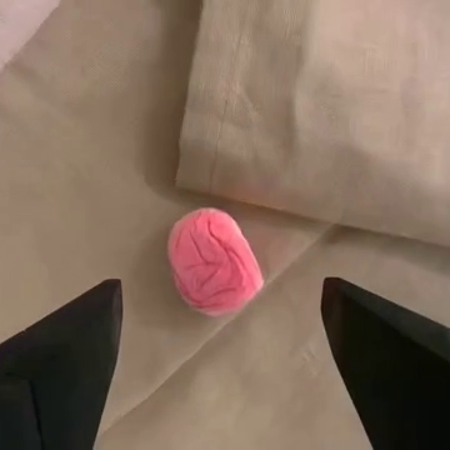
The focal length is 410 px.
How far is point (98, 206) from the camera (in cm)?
13.7
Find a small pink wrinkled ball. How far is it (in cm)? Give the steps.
Position in the image: (213, 260)
Edges: (187, 215), (235, 310)
Size in pixels = sqrt((235 - 187)**2 + (310 - 215)**2) = 106 px
Actual size ~ 3.5 cm
Distance from the camera = focal length * actual size / size in pixels = 410 * 3.5 / 106 = 13.5 cm
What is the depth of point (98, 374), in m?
0.085
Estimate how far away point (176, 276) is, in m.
0.135
